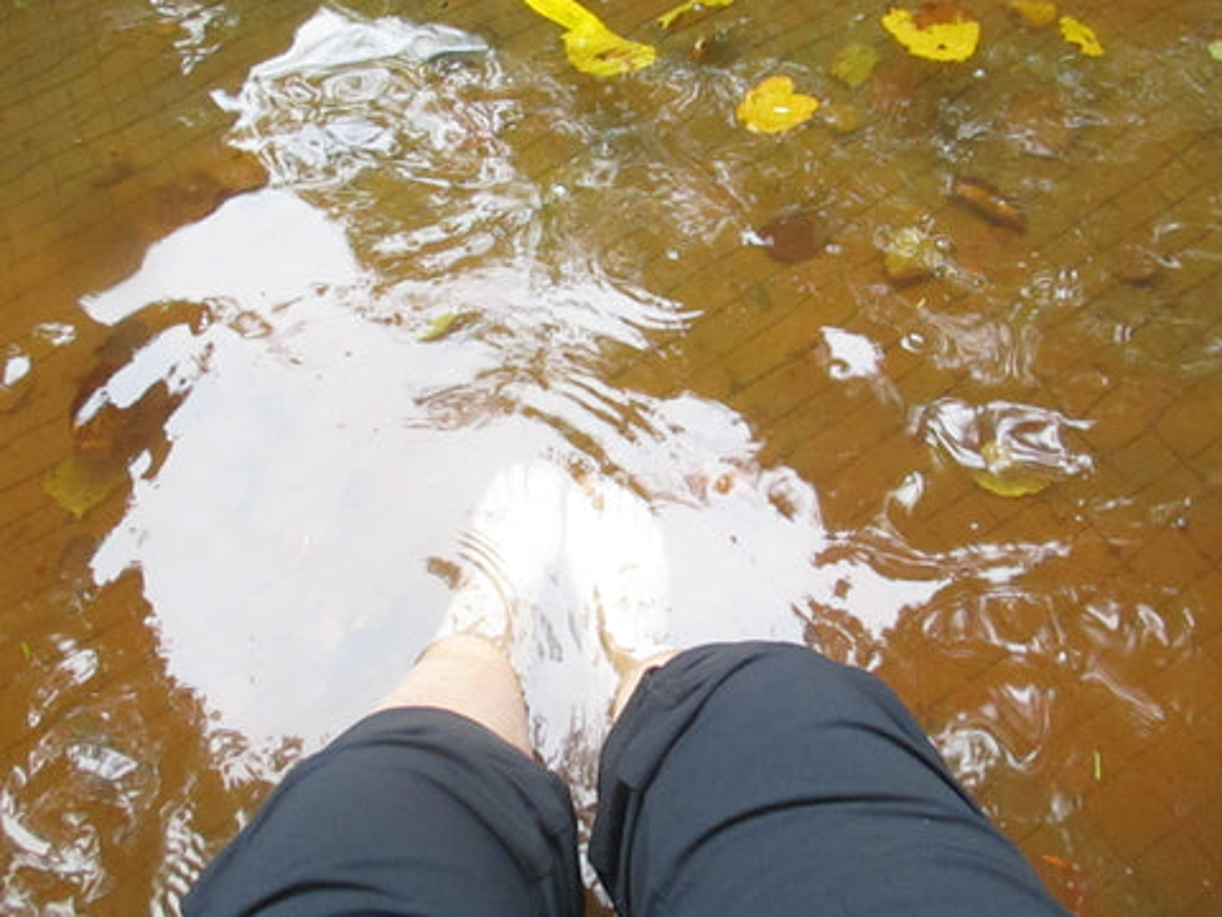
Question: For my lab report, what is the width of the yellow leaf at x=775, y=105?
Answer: 0.06 m

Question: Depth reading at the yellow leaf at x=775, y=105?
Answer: 1.47 m

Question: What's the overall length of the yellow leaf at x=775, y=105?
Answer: 0.10 m

